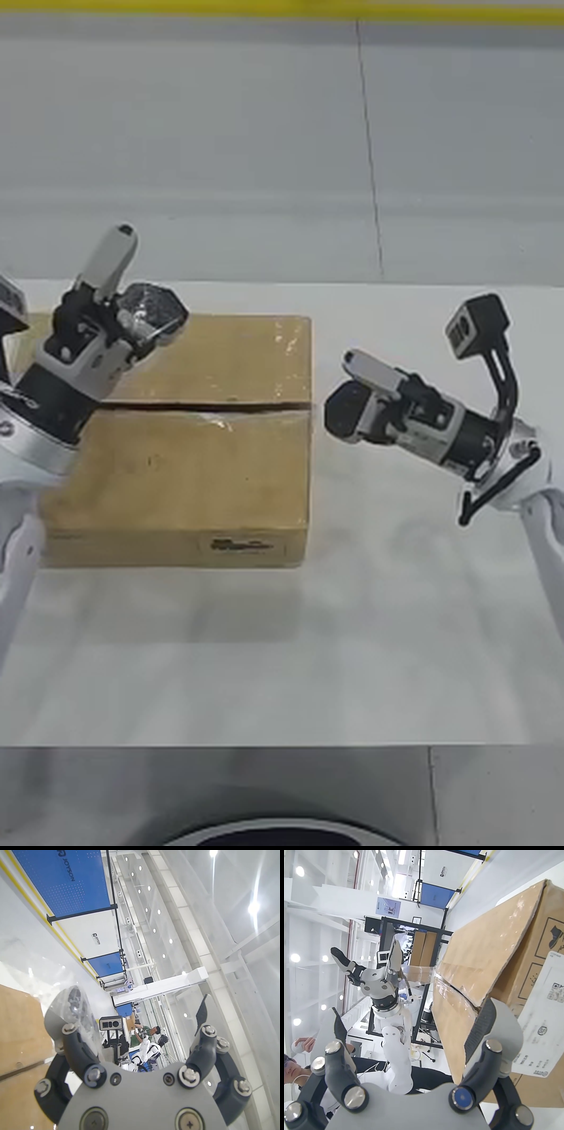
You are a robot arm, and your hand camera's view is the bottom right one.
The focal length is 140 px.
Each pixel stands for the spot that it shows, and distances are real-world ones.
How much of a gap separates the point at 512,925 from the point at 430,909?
12.192 ft

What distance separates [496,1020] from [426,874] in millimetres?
3226

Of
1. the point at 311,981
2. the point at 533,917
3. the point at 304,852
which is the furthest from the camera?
the point at 311,981

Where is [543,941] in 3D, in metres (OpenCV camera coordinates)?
(0.107, -0.043, 0.130)

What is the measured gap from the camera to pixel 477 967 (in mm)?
184

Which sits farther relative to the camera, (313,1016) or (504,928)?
(313,1016)

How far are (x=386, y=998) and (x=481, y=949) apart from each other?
8.72 inches

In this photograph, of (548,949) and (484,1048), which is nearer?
(484,1048)

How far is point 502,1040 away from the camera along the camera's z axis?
0.263 ft

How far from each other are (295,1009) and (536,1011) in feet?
16.132

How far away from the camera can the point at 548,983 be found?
0.141 metres

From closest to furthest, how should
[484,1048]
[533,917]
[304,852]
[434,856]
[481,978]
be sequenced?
[484,1048] < [533,917] < [481,978] < [434,856] < [304,852]

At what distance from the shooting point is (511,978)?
14.4cm

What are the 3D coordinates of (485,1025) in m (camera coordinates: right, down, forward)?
(0.037, 0.022, 0.090)

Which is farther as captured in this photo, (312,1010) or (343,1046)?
(312,1010)

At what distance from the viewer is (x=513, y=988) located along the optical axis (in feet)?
0.466

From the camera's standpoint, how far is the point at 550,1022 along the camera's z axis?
15.2cm

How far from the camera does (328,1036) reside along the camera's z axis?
0.279 feet

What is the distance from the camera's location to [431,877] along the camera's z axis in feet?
8.509

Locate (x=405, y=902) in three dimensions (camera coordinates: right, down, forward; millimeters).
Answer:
(-428, -2020, 3362)

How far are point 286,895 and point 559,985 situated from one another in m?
4.650

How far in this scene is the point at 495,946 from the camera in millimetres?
164

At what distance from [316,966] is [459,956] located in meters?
5.019
